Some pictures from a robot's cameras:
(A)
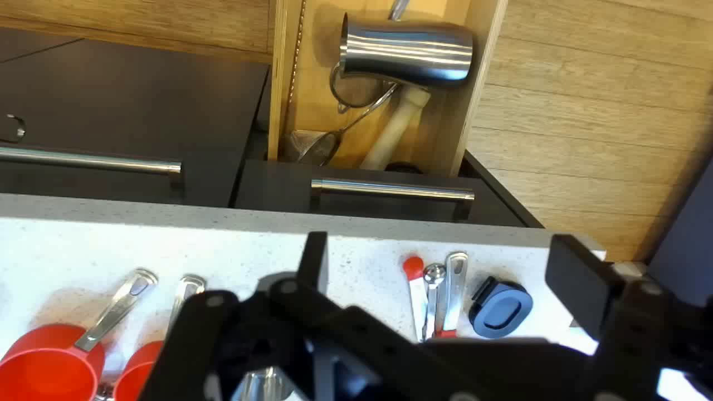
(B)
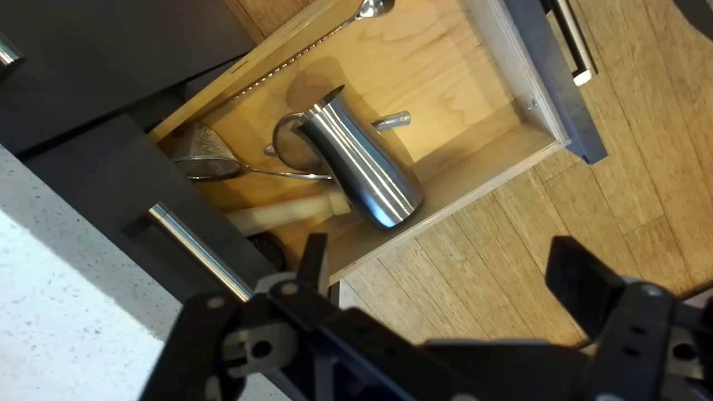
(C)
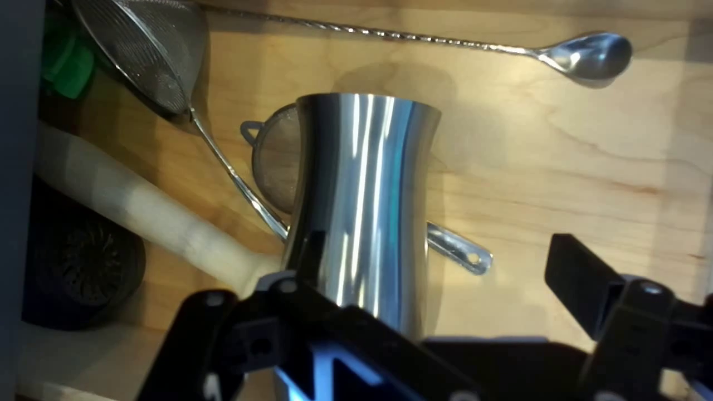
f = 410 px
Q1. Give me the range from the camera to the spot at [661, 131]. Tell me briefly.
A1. 234 mm.

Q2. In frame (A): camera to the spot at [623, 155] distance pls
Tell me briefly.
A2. That's 1516 mm.

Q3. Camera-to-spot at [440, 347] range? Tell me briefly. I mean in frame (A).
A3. Roughly 93 mm.

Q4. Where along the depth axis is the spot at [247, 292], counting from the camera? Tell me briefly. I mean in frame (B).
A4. The camera is 338 mm from the spot at [247, 292].

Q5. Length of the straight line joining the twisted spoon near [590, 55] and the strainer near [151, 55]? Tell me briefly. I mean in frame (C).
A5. They're about 266 mm apart.

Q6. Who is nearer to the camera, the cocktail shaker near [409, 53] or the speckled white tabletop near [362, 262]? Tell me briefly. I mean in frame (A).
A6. The speckled white tabletop is the nearer one.

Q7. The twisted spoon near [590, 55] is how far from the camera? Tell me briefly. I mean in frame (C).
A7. Roughly 233 mm from the viewpoint.

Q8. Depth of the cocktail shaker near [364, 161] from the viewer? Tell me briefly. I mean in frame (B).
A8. Close to 463 mm.

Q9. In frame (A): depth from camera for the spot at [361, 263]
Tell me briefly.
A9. 359 mm.

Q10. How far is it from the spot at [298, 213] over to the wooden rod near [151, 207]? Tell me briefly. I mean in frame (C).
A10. 115 mm

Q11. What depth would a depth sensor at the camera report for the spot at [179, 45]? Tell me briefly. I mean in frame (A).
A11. I'd say 1095 mm.

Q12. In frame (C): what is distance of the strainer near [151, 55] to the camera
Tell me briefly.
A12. Approximately 260 mm.

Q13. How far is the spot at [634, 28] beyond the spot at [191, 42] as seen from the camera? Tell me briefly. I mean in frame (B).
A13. Around 475 mm, I think.

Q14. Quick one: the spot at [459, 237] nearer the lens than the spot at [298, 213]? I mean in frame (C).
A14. no

